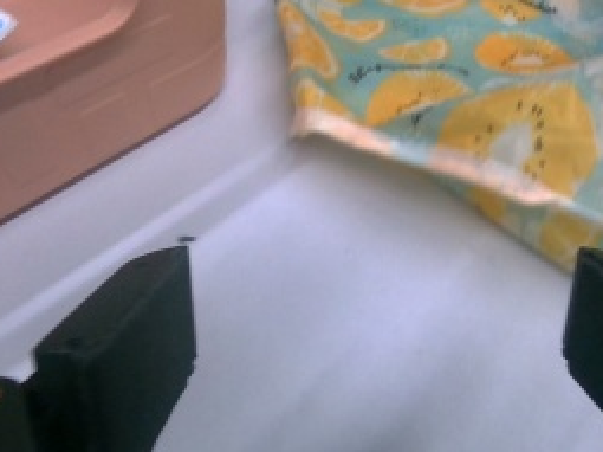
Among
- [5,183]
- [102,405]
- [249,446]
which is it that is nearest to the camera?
[102,405]

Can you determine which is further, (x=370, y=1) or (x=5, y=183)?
(x=370, y=1)

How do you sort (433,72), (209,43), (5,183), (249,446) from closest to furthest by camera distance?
(249,446) < (5,183) < (209,43) < (433,72)

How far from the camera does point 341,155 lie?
0.630 ft

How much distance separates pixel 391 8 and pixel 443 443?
0.639 feet

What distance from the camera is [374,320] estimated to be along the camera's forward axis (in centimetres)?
15.3

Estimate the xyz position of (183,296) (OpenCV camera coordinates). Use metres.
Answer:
(-0.021, 0.012, 0.091)

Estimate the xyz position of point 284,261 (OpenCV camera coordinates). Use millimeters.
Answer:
(-5, 11, 164)

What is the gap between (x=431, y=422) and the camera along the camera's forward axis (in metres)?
0.136

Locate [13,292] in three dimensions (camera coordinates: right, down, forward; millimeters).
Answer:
(-85, 20, 155)

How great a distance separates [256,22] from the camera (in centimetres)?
23.7

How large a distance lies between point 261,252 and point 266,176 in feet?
0.105

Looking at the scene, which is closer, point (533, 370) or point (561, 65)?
point (533, 370)

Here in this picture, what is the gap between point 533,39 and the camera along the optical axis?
237mm

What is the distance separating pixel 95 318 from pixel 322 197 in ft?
0.380

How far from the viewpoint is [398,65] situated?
0.710 ft

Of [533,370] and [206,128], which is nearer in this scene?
[533,370]

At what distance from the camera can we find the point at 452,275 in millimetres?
163

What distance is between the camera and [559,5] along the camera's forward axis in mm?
255

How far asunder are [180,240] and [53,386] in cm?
10.5

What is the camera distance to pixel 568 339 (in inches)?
3.62

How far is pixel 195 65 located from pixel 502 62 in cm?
13.4
